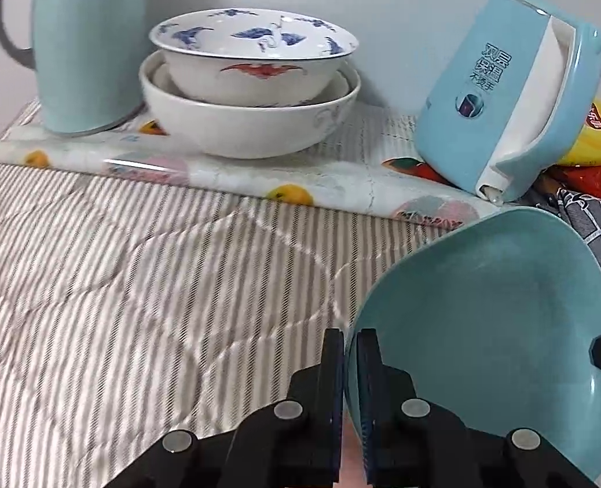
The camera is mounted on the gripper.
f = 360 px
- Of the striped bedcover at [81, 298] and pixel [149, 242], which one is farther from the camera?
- Pixel [149, 242].
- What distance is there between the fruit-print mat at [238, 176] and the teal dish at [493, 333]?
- About 0.211m.
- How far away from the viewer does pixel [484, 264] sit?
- About 0.161m.
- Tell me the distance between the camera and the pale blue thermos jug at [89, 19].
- About 0.225m.
